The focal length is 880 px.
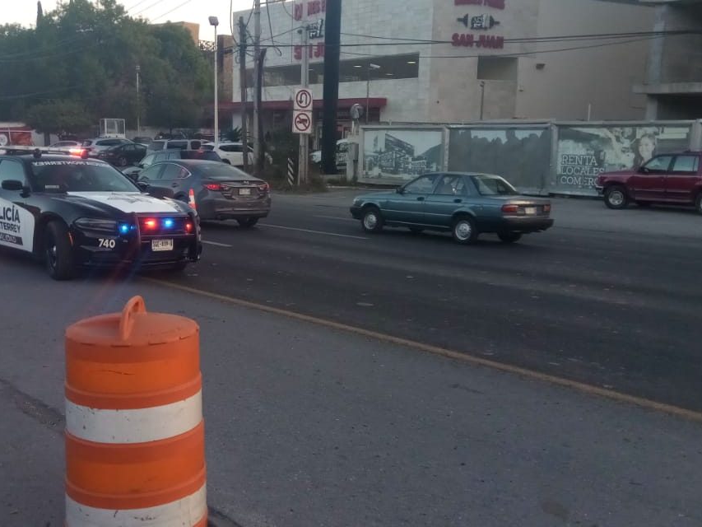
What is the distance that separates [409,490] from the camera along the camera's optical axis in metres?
4.74

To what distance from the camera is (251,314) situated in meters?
9.35

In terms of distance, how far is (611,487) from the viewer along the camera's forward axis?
487 cm

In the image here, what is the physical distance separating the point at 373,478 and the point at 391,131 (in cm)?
3033

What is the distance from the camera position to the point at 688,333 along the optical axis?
8998mm

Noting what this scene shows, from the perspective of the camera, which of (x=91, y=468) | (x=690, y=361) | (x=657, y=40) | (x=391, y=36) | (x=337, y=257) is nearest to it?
(x=91, y=468)

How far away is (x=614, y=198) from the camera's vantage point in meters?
26.3

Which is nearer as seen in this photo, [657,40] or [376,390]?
[376,390]

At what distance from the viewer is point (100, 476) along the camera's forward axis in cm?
348

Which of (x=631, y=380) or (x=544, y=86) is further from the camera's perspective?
(x=544, y=86)

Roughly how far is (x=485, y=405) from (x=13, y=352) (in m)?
4.01

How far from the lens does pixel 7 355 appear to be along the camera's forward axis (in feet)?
24.1

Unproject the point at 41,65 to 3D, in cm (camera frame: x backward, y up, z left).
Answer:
(-7406, 1681, 2627)

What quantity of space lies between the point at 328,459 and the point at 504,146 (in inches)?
1067

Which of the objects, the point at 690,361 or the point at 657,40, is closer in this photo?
the point at 690,361

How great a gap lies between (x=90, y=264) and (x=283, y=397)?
5.32 meters

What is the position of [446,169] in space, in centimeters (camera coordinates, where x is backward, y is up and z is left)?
(-3249, 344, -348)

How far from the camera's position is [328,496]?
15.2 feet

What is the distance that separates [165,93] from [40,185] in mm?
67588

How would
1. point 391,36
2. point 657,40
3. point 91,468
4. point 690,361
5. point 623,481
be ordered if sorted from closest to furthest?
1. point 91,468
2. point 623,481
3. point 690,361
4. point 657,40
5. point 391,36

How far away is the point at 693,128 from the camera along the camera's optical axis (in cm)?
2705

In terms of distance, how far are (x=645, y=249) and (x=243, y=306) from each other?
9998 mm

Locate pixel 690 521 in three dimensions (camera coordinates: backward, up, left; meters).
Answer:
(-4.48, -1.28, -1.69)
